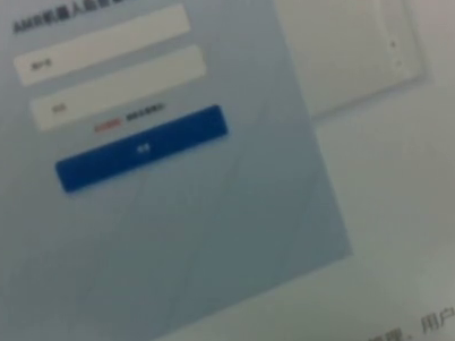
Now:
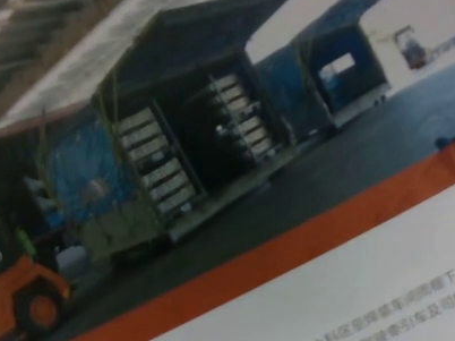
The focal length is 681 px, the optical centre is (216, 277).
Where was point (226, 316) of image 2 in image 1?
[103, 211]
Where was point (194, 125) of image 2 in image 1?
out of view
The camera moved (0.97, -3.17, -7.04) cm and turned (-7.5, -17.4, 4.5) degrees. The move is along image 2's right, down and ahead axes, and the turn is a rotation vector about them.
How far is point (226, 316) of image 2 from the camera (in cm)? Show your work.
Same point in image 1: (103, 211)
Lens distortion: small
Without the rotation = (103, 211) rotated by (7.5, 17.4, -4.5) degrees = (303, 120)
Shift in y = 120 - 316 = -196 px
Pixels from centre = 120 - 277 = -157 px
Depth = (focal length * move down - pixels from centre * move ahead) / shift = (681 * (-3.17) - (-157) * (-7.04)) / (-196) = (-2158.77 - 1105.28) / (-196) = -3264.05 / (-196) = 16.7 cm
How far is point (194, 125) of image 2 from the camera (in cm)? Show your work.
Same point in image 1: out of view, so can't triangulate
Estimated depth ~ 16.1 cm
